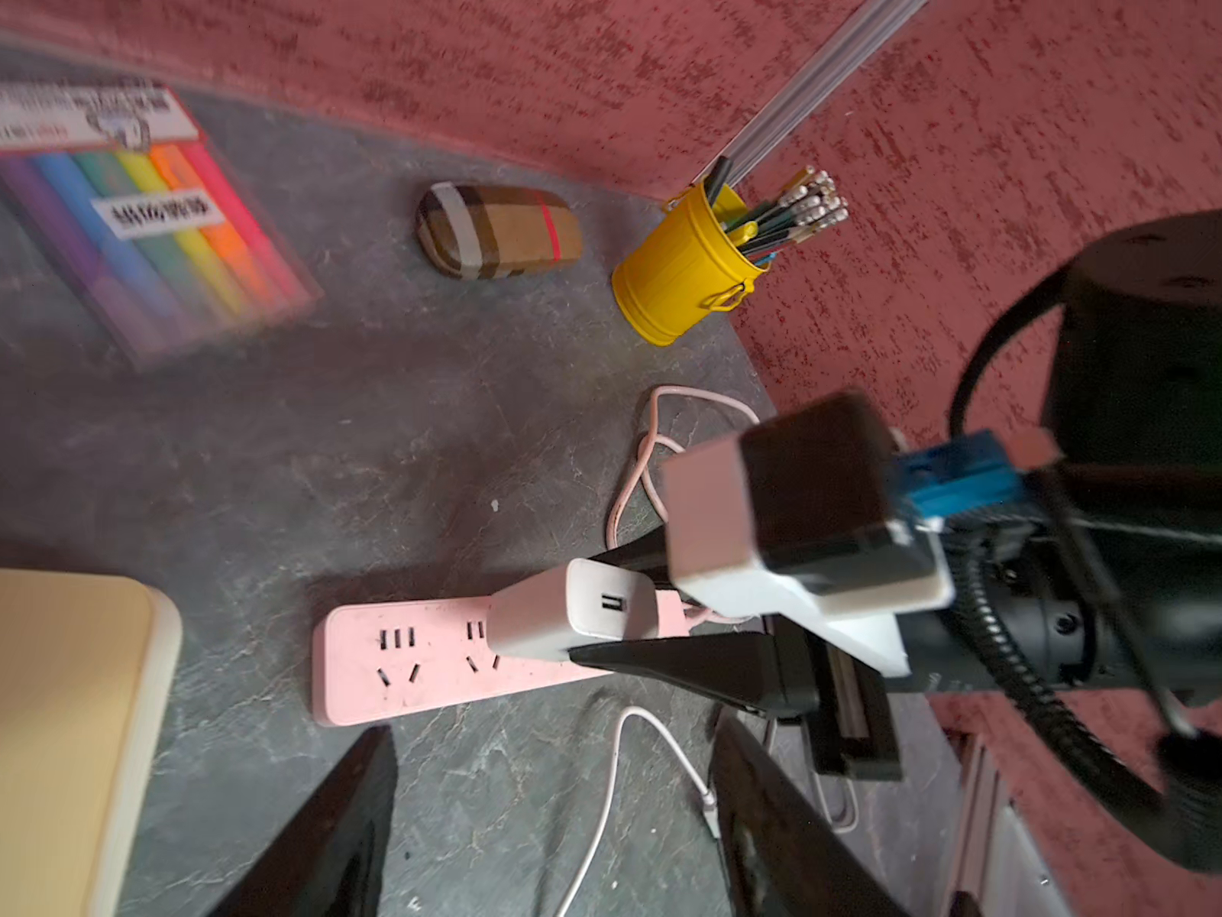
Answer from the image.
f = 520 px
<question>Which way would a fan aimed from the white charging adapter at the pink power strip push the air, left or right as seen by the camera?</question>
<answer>left</answer>
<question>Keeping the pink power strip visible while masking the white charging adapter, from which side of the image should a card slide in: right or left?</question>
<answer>right</answer>
